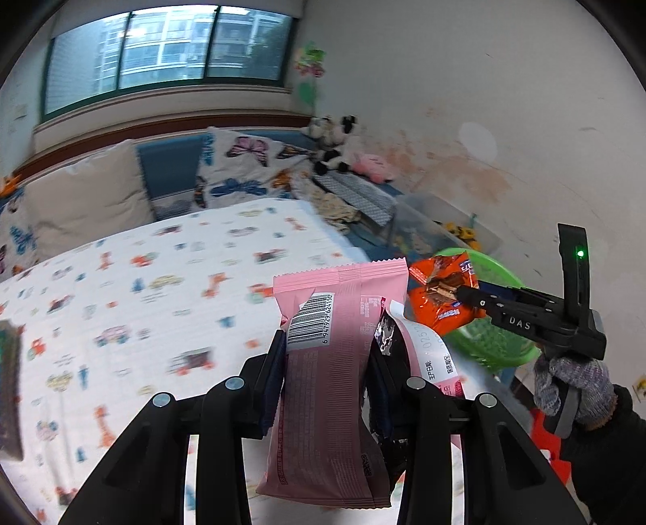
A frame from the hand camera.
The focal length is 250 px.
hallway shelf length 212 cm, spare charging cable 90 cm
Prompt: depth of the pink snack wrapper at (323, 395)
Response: 9 cm

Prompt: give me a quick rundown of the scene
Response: It's a bedroom with a bed under a wide window, with pillows and stuffed toys at the far side. Two black grippers are in view, each holding packaging, and a gloved hand is on the one to the right.

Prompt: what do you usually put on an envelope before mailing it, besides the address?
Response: A postage stamp

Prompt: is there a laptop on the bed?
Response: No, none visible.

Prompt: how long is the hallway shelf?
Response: 212 cm

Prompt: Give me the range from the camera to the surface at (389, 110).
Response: 106 cm

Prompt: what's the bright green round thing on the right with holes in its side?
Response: It's a green plastic basket.

